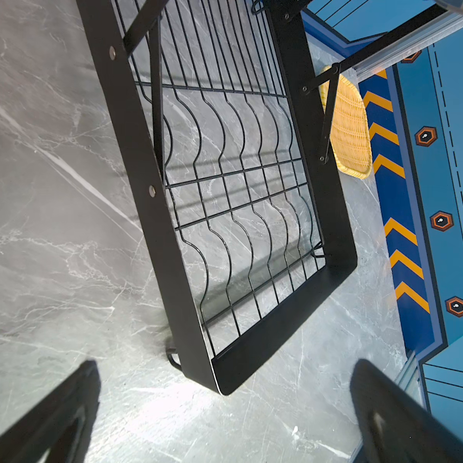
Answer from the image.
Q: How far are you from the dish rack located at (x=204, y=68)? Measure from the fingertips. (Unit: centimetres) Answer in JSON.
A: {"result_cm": 31.4}
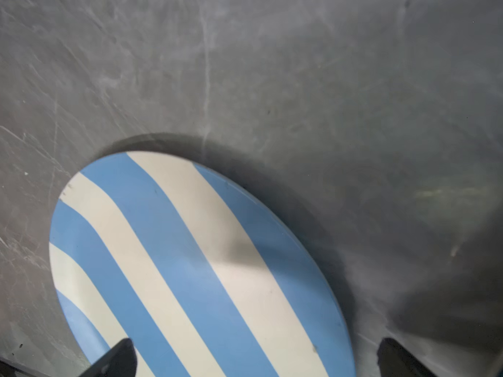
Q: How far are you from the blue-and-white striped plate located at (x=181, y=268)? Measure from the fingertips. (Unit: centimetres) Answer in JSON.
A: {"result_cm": 6.2}
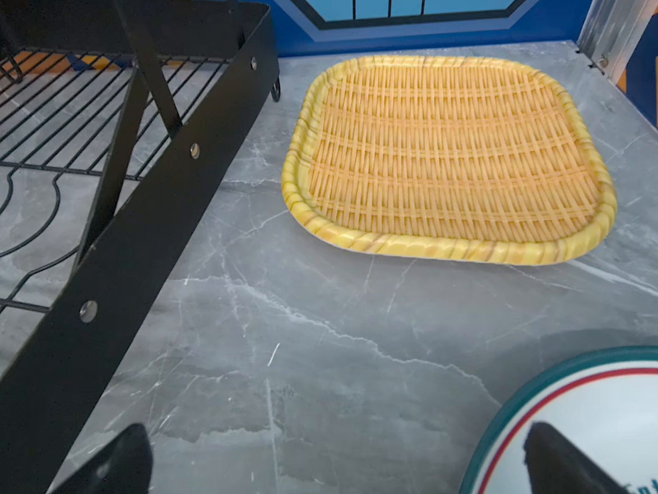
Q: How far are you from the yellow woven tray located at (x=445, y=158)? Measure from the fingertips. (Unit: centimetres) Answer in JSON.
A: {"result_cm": 21.7}
